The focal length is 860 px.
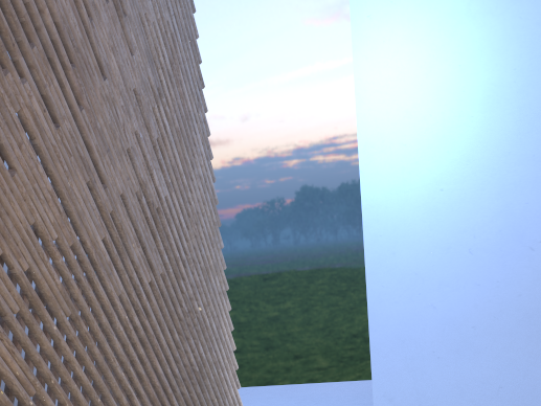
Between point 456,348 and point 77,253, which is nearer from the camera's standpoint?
point 77,253

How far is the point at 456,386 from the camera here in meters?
9.37

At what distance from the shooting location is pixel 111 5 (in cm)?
389

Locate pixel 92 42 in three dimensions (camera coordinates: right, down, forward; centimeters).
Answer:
(-61, -49, 360)

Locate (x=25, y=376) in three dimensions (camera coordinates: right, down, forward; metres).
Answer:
(-0.67, 0.43, 2.44)

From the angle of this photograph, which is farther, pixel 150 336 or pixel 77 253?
pixel 150 336

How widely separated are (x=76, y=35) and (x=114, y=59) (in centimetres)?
39

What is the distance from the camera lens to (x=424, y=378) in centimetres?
946

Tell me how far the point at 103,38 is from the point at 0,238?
1.36m

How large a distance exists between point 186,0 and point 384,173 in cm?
464

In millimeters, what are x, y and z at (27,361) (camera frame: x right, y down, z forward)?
(-714, 426, 2640)

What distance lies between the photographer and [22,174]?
107 inches

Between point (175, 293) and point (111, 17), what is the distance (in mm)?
1059

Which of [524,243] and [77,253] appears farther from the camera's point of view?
[524,243]

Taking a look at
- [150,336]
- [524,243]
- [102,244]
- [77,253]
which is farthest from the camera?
[524,243]

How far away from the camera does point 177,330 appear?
4155 mm

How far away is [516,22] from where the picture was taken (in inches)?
368

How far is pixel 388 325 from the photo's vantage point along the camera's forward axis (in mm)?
9577

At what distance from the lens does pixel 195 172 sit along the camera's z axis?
4941 millimetres

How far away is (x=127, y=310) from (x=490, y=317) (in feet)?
21.4

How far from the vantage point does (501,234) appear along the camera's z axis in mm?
9318

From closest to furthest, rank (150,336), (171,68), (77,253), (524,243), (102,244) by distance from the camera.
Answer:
1. (77,253)
2. (102,244)
3. (150,336)
4. (171,68)
5. (524,243)

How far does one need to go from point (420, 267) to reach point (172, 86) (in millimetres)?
5282
